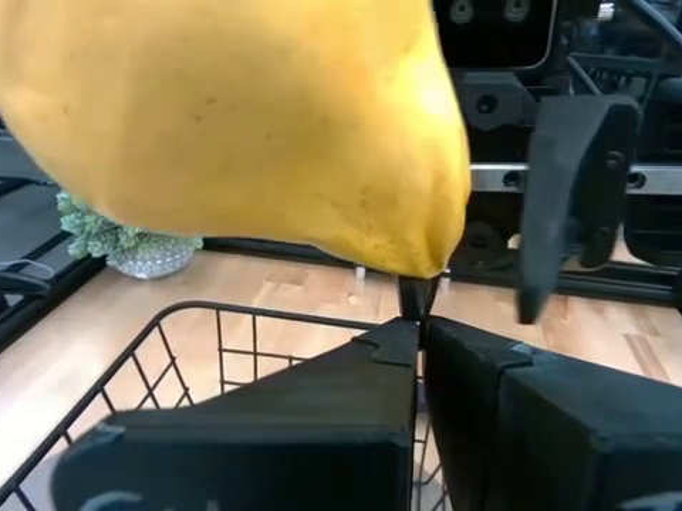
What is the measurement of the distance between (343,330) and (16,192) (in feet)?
9.97

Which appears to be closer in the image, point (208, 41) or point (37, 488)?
point (208, 41)

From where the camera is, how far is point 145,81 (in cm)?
8.2

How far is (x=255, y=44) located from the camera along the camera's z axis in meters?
0.08

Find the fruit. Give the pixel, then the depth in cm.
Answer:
[236,128], 8.6 cm

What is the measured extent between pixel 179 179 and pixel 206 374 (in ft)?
1.28

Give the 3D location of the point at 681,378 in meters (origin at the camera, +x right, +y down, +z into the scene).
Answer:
(0.369, 0.133, 0.463)

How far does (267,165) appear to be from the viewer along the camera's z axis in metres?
0.09

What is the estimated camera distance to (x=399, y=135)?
85mm

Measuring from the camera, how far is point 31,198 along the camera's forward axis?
280.0 cm

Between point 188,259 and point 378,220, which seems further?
point 188,259

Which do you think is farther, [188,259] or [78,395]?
[188,259]

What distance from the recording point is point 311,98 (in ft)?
0.27

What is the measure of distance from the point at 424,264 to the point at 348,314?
447 millimetres

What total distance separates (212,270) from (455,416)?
1.858ft

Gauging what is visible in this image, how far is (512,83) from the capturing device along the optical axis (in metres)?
0.16

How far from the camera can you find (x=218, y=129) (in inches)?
3.40

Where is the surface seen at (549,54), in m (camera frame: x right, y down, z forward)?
(0.073, -0.070, 0.154)
